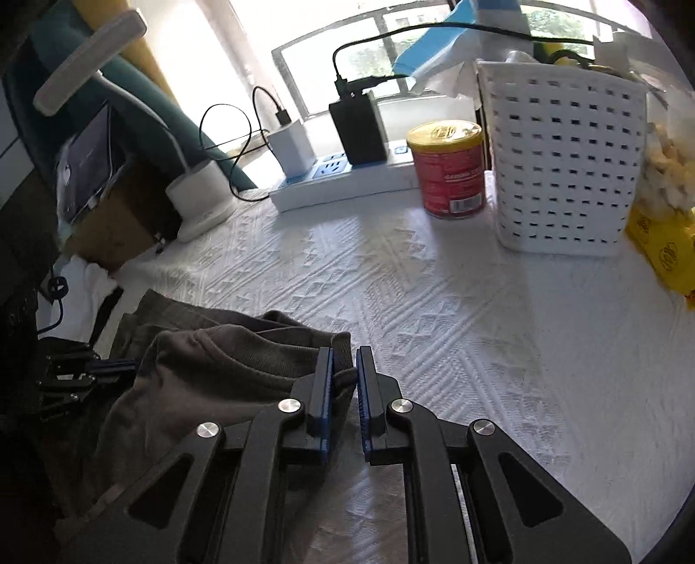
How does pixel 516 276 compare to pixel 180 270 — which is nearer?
pixel 516 276

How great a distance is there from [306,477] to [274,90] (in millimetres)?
2057

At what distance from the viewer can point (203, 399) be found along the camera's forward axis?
127 millimetres

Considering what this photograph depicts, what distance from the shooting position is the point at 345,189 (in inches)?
9.58

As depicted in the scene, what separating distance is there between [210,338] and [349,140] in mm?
196

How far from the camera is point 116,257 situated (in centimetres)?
37.1

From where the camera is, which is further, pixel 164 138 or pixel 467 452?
pixel 164 138

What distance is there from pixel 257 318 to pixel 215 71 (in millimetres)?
1928

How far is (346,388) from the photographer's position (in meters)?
0.12

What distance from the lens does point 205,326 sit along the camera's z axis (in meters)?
0.19

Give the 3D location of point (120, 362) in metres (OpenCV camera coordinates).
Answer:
(-0.196, 0.070, 0.167)

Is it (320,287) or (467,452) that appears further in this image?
(320,287)

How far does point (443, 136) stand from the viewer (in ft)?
0.49

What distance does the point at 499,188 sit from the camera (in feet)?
0.42

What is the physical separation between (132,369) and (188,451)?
0.602 feet

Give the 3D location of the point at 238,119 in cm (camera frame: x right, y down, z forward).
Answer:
(-69.3, -107.6, 142.5)

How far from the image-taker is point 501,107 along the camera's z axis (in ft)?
0.29
